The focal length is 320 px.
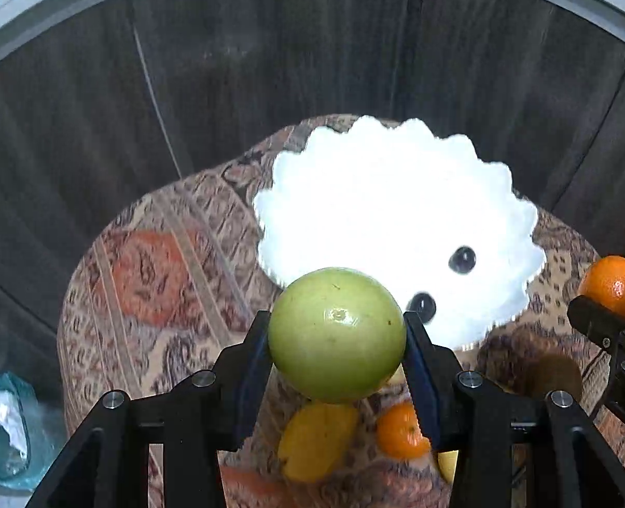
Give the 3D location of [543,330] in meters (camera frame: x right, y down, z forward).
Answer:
(0.241, 0.085, 0.266)

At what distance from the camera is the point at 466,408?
2.52 inches

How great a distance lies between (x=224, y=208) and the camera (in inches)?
14.70

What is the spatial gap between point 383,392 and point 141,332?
23.6 cm

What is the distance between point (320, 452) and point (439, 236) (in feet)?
0.830

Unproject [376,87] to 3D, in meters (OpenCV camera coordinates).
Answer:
(0.121, -0.323, 0.554)

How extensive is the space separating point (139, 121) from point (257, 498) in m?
0.443

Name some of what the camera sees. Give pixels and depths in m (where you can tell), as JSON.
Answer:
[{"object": "patterned cloth", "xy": [153, 279], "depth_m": 0.317}, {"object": "white scalloped bowl", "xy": [382, 207], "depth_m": 0.362}, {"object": "green apple", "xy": [337, 334], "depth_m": 0.089}, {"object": "yellow mango", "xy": [317, 441], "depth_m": 0.202}, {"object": "brown kiwi", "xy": [555, 373], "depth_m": 0.202}, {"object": "orange", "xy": [612, 285]}]

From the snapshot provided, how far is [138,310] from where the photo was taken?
11.62 inches

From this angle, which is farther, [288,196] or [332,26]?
[332,26]

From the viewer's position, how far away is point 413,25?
0.439 meters

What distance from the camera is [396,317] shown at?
0.320ft

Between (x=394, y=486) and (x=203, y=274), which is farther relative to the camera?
(x=203, y=274)

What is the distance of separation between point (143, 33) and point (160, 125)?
0.135 meters

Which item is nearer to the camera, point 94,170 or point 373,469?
point 373,469

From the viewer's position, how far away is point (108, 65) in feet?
0.900

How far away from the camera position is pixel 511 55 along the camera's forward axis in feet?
1.057

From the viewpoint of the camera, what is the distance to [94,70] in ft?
0.877
